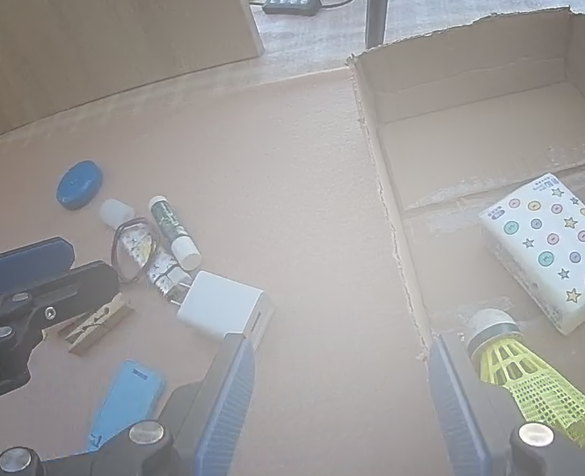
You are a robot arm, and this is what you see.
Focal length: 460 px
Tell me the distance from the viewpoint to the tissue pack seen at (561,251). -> approx. 7.4 inches
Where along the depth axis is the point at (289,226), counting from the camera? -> approx. 11.5 inches
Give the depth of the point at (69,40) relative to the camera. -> approx. 16.7 inches
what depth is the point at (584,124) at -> approx. 9.9 inches
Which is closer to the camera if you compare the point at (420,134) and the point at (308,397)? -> the point at (308,397)
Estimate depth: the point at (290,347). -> approx. 9.8 inches
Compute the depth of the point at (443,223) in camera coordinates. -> approx. 10.0 inches
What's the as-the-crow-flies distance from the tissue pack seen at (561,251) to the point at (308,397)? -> approx. 5.8 inches
